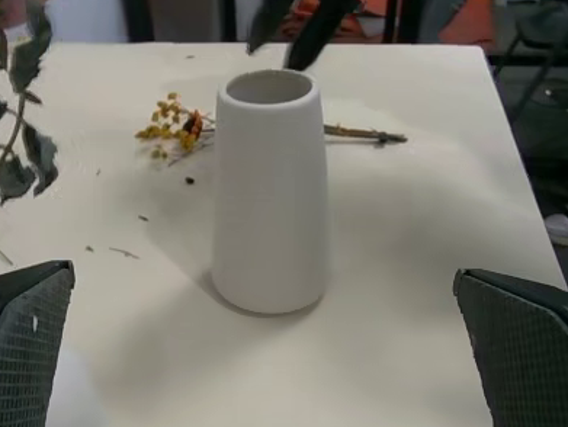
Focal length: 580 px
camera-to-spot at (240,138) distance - 30.8 centimeters
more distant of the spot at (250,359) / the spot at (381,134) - the spot at (381,134)
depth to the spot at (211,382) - 32.9 centimeters
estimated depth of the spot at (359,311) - 37.7 centimeters
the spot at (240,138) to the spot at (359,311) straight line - 14.4 centimeters
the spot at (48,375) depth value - 8.5 centimeters
